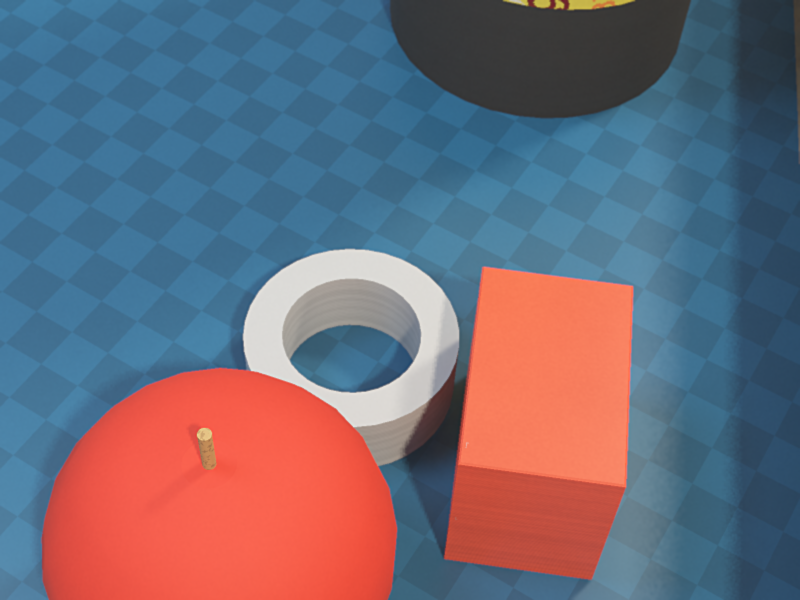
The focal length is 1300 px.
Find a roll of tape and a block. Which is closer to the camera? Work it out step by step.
Roll of tape: pixel (377, 306), depth: about 31.5 cm
Block: pixel (542, 424), depth: about 25.8 cm
Depths: 25.8 < 31.5
Closer to the camera: block
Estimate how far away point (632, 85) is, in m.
0.368
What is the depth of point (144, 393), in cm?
24.6
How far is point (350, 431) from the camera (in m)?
0.249
